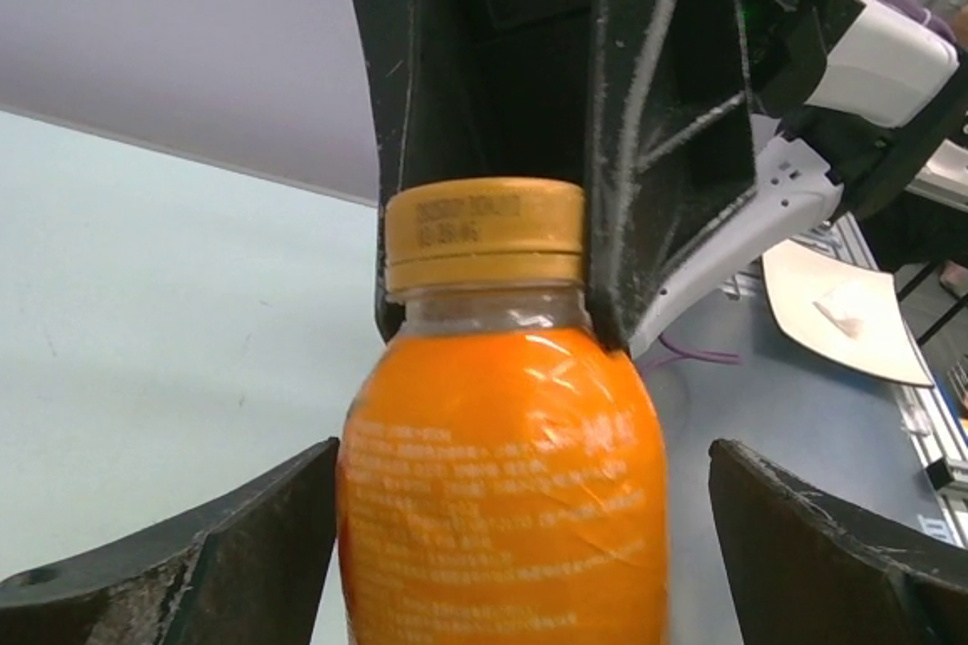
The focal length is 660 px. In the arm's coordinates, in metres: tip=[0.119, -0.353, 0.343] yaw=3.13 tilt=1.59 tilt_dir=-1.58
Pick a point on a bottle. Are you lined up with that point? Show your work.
Bottle: at (501, 471)
Going straight down, the gripper lands at: (523, 458)
Error right in the picture ≈ -0.016 m
Error up in the picture ≈ -0.029 m
Picture right, in the arm's axes = (cos(yaw), sin(yaw)) = (cos(3.13), sin(3.13)) = (-1.000, 0.012)
Picture up, in the arm's axes = (-sin(yaw), cos(yaw)) = (-0.012, -1.000)
Move = error right · picture right + error up · picture up = -0.016 · (-1.000, 0.012) + (-0.029) · (-0.012, -1.000) = (0.016, 0.029) m
New position = tip + move = (0.119, -0.353) + (0.016, 0.029) = (0.135, -0.324) m
Distance to move = √(0.016² + 0.029²) = 0.033 m
Lined up (within 0.02 m)? 0.033 ≥ 0.02, so no
